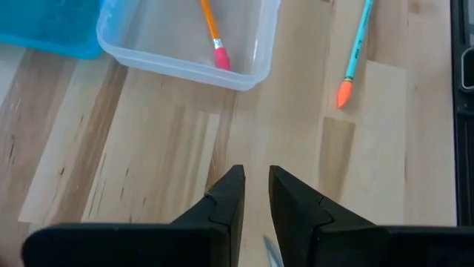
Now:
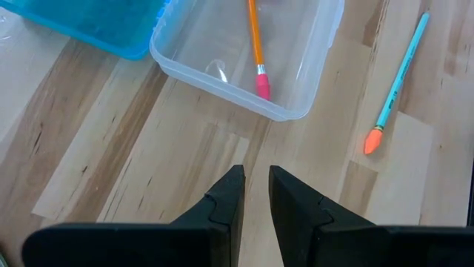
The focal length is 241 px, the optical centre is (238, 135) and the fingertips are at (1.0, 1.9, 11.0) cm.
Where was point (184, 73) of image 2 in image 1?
[142, 59]
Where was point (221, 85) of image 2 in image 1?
[182, 65]
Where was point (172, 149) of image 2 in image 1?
[144, 137]
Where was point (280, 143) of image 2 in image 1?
[250, 112]
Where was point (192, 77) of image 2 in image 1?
[150, 62]
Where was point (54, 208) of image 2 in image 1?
[39, 212]
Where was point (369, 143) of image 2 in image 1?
[341, 96]
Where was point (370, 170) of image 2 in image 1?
[347, 122]
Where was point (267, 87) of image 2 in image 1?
[227, 58]
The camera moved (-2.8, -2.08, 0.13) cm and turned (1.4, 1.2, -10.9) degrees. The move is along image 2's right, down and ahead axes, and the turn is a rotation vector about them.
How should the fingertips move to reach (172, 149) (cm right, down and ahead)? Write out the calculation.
Match in image 1: (144, 137)
Lens distortion: small
Without the rotation = (144, 137) rotated by (-1.4, -1.2, 10.9) degrees = (139, 124)
Disparity in x = 139 - 172 = -33 px
Pixels from centre = 139 - 238 = -99 px
Depth = (focal length * move right - pixels from centre * move ahead) / disparity = (241 * (-2.8) - (-99) * 0.13) / (-33) = (-674.8 - (-12.87)) / (-33) = -661.93 / (-33) = 20.1 cm
Right of the camera = (x - centre x) * depth / focal length = (172 - 238) * 20.1 / 241 = -5.5 cm
Down from the camera = (y - centre y) * depth / focal length = (149 - 135) * 20.1 / 241 = 1.2 cm
Offset = (right, down, depth) - fingertips = (-5.5, 1.2, 20.1) - (1.0, 1.9, 11.0) = (-6.5, -0.7, 9.1) cm
Would closing now pinch that exact spot? no
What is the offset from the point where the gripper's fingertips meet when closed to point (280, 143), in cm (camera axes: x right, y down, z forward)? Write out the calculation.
Match in image 1: (250, 112)
Lens distortion: small
Without the rotation = (250, 112) rotated by (-1.4, -1.2, 10.9) degrees = (249, 120)
Disparity in x = 249 - 280 = -31 px
Pixels from centre = 249 - 238 = 11 px
Depth = (focal length * move right - pixels from centre * move ahead) / disparity = (241 * (-2.8) - 11 * 0.13) / (-31) = (-674.8 - 1.43) / (-31) = -676.23 / (-31) = 21.8 cm
Right of the camera = (x - centre x) * depth / focal length = (280 - 238) * 21.8 / 241 = 3.8 cm
Down from the camera = (y - centre y) * depth / focal length = (143 - 135) * 21.8 / 241 = 0.7 cm
Offset = (right, down, depth) - fingertips = (3.8, 0.7, 21.8) - (1.0, 1.9, 11.0) = (2.8, -1.2, 10.8) cm
Would closing now pinch that exact spot? no
